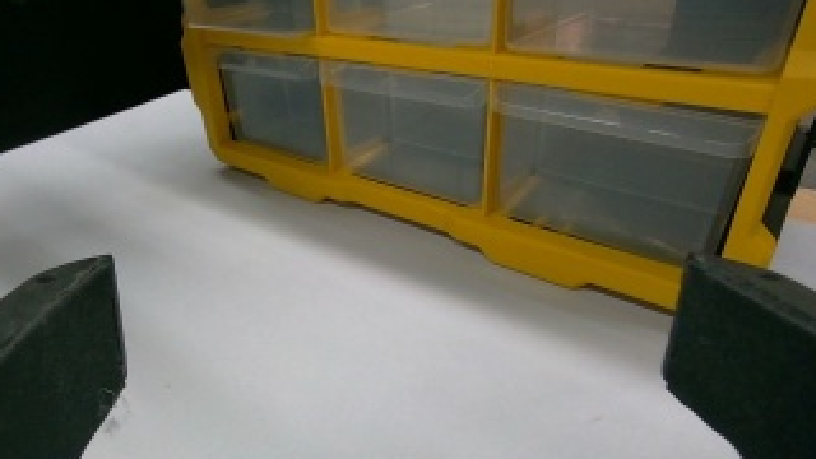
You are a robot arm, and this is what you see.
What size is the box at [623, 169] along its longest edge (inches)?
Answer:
I'd guess 4.3in.
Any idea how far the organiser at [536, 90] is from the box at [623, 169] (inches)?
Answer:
Roughly 2.3in.
